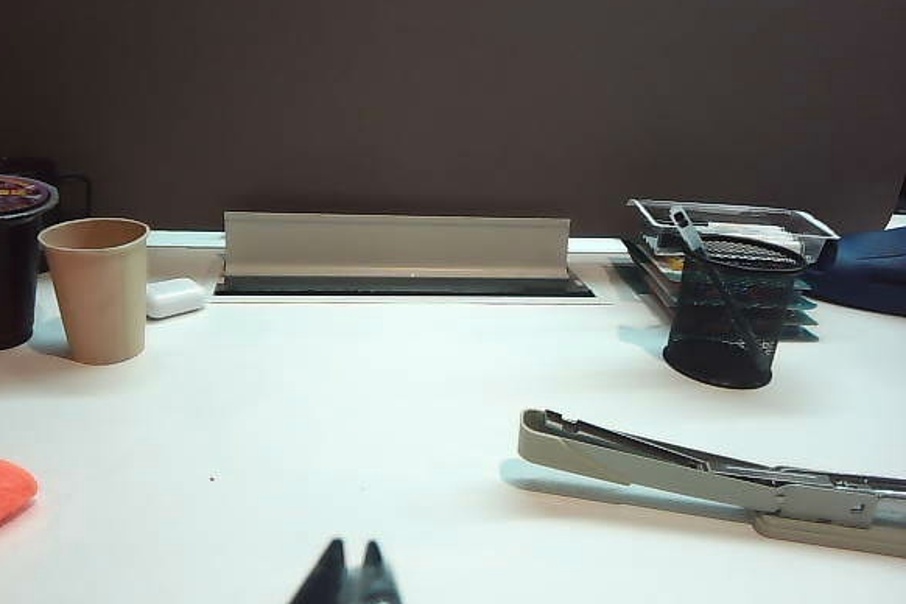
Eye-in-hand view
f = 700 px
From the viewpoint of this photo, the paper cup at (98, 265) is 48.5 centimetres away.
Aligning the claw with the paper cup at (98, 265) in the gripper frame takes 21.5 centimetres left and 14.5 centimetres down.
